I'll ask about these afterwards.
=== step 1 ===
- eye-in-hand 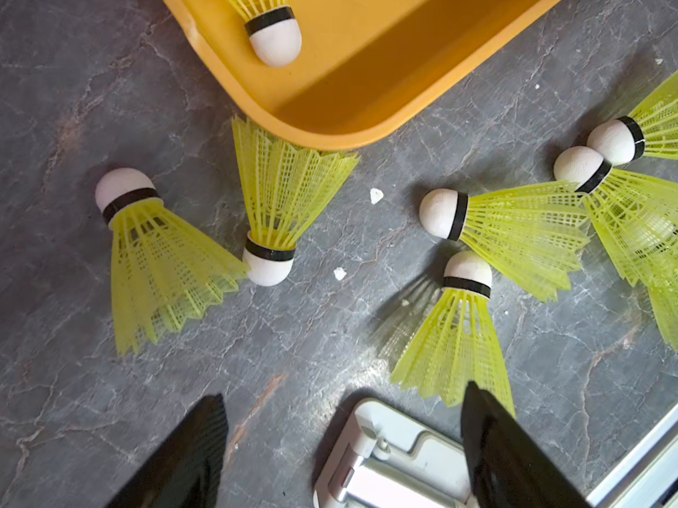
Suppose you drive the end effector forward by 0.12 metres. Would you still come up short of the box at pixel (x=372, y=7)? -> yes
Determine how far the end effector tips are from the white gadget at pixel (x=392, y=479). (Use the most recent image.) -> 0.139 metres
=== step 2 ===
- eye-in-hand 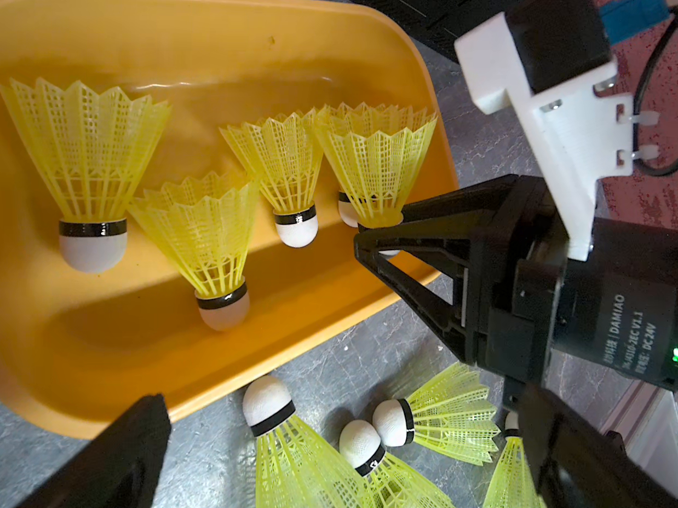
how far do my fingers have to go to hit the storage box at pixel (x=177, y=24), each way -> left 0.081 metres; up 0.079 metres; forward 0.134 metres
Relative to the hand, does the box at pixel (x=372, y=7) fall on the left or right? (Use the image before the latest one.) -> right
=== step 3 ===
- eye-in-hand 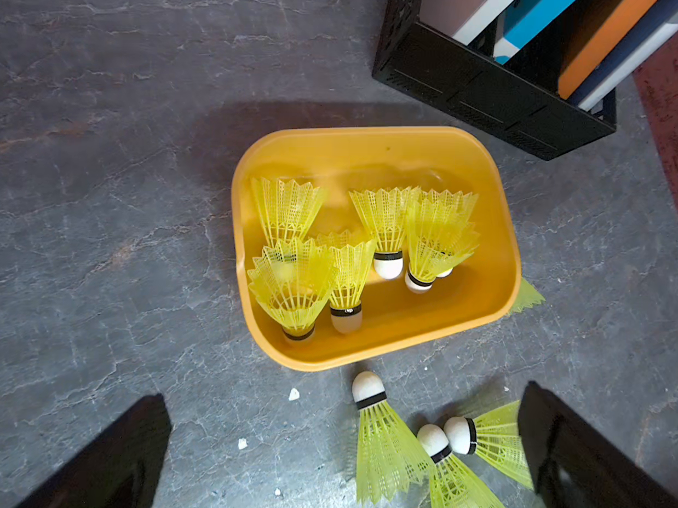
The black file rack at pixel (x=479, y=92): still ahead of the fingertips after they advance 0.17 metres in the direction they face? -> yes
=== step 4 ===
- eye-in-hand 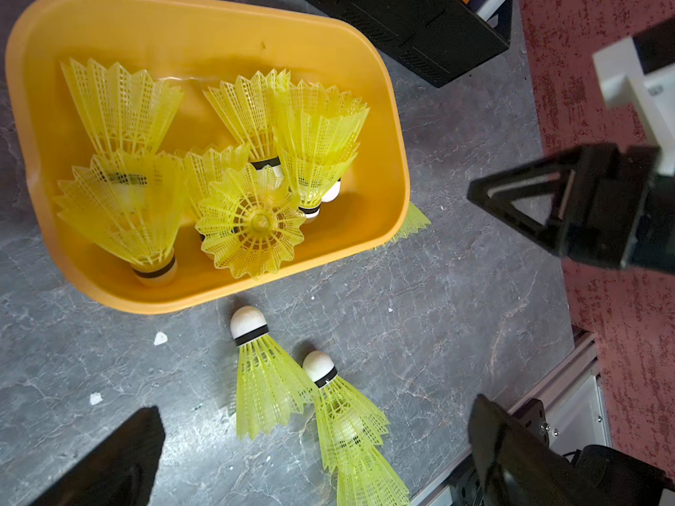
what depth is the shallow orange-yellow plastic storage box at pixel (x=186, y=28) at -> 0.204 metres
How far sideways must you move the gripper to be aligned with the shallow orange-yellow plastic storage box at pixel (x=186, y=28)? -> left 0.083 metres
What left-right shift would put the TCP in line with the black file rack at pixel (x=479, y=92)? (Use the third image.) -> right 0.141 metres
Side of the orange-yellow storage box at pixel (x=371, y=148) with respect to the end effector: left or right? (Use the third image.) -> right
